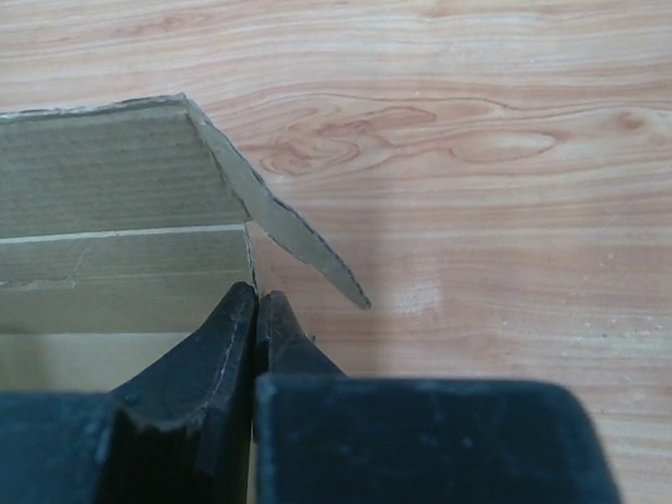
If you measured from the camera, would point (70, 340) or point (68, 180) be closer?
Point (68, 180).
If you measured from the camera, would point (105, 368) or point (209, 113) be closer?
Point (105, 368).
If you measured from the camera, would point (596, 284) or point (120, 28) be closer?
Point (596, 284).
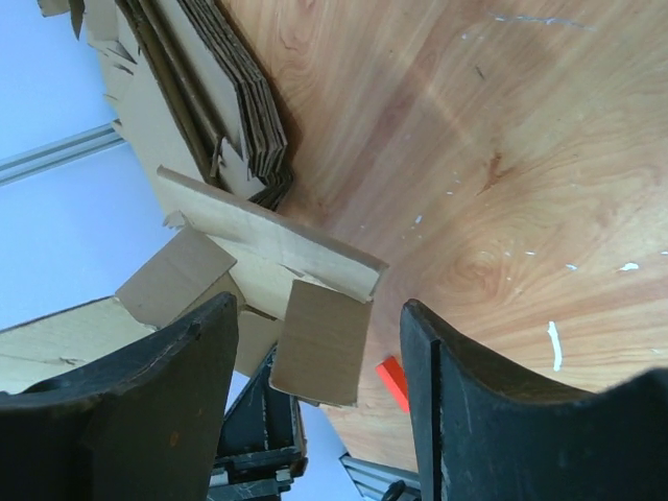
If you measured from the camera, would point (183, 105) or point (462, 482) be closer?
Point (462, 482).
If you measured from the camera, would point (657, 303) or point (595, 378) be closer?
Point (657, 303).
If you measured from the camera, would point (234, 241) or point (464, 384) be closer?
Point (464, 384).
